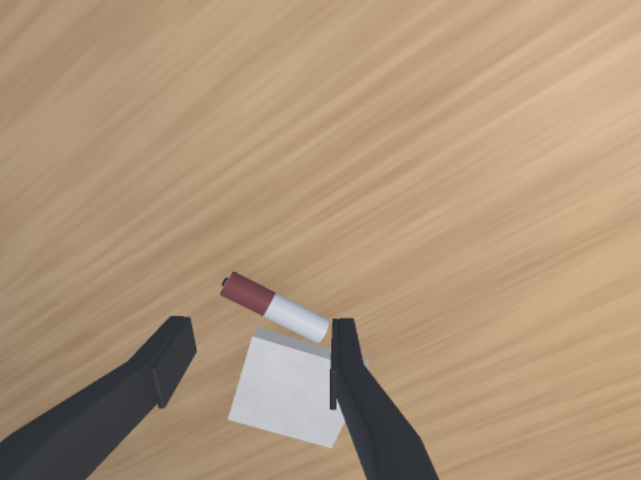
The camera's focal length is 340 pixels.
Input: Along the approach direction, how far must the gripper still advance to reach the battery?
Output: approximately 0.9 inches
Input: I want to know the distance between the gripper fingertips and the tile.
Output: approximately 2.2 inches
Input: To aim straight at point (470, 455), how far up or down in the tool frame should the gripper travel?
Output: down 3.9 inches
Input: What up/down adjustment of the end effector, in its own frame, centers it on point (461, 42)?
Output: up 3.4 inches
